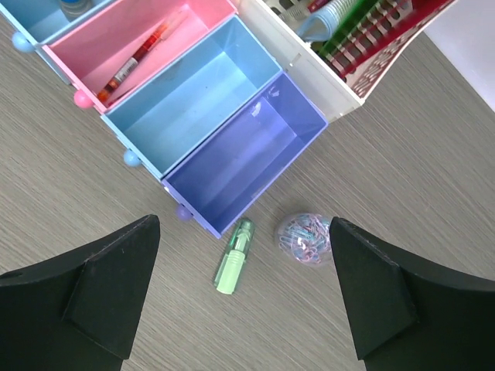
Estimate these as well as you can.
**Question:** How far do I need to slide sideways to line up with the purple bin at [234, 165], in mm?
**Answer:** Left 15 mm

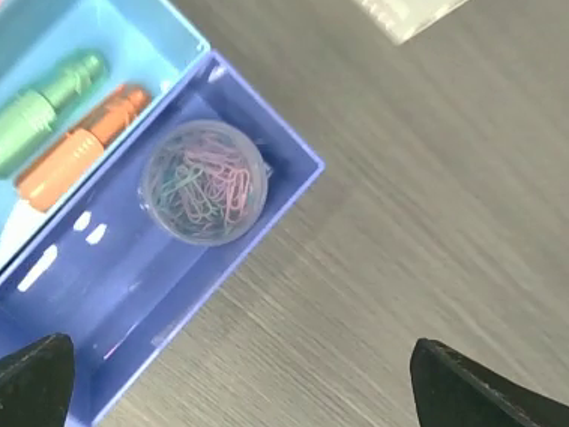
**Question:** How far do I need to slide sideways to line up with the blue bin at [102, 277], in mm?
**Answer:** Left 79 mm

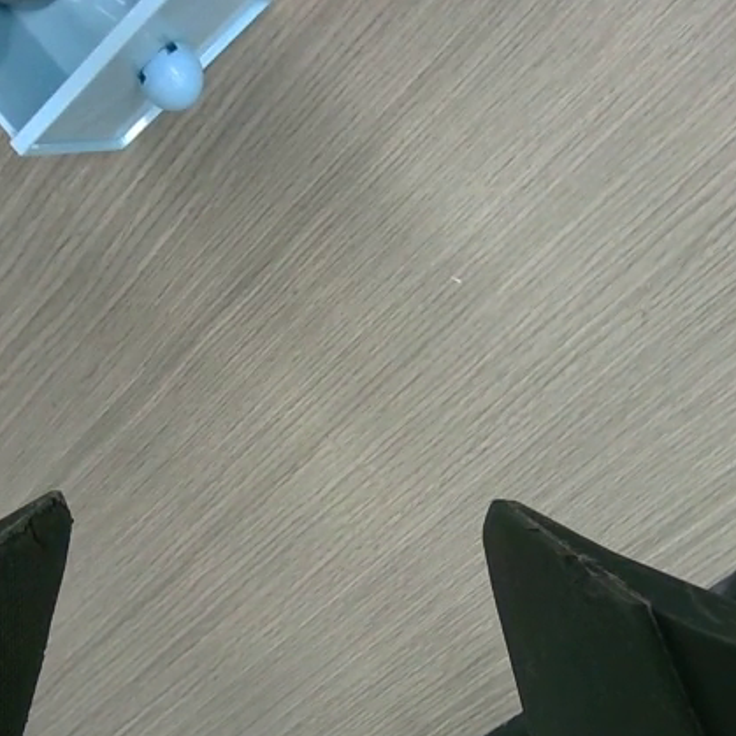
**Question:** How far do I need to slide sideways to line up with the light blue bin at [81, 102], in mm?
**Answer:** Left 53 mm

